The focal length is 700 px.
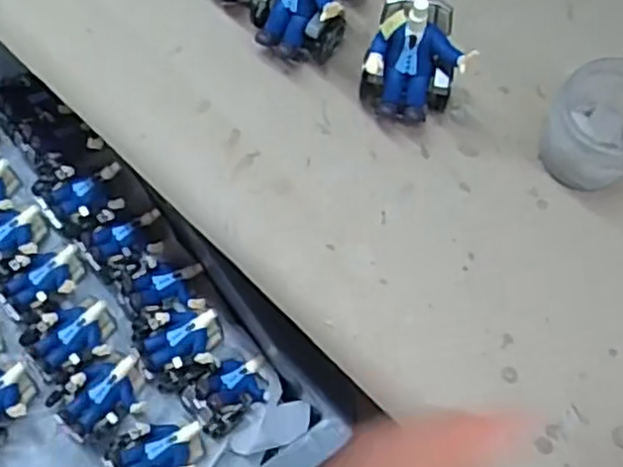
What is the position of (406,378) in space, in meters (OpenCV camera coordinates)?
(0.045, 0.069, 0.334)

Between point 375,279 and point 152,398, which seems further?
point 152,398

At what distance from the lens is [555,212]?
364mm

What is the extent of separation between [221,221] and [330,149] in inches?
2.75

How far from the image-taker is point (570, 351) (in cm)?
33.5

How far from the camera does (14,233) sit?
1.789 feet

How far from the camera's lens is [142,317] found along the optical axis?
518 mm

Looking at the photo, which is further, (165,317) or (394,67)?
(165,317)

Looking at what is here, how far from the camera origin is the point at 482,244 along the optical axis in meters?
0.354

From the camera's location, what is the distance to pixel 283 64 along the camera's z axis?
39.6 cm

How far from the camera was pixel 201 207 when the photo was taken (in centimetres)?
37.0

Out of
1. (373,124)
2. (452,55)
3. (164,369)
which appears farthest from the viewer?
(164,369)

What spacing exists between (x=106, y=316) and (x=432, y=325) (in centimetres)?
28.6

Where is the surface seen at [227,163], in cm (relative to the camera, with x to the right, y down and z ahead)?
(-4.5, -3.7, 37.5)

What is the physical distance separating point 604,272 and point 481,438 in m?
0.106

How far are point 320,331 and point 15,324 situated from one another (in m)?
0.292

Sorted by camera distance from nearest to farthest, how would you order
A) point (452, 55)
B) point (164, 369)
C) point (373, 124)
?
point (452, 55) < point (373, 124) < point (164, 369)

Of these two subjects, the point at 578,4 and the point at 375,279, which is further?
the point at 578,4

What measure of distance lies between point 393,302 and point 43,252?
1.073 feet

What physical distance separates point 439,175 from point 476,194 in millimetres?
22

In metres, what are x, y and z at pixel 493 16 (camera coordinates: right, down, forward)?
(0.108, -0.129, 0.414)

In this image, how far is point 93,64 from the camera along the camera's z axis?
15.76 inches

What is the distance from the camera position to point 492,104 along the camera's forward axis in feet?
1.263
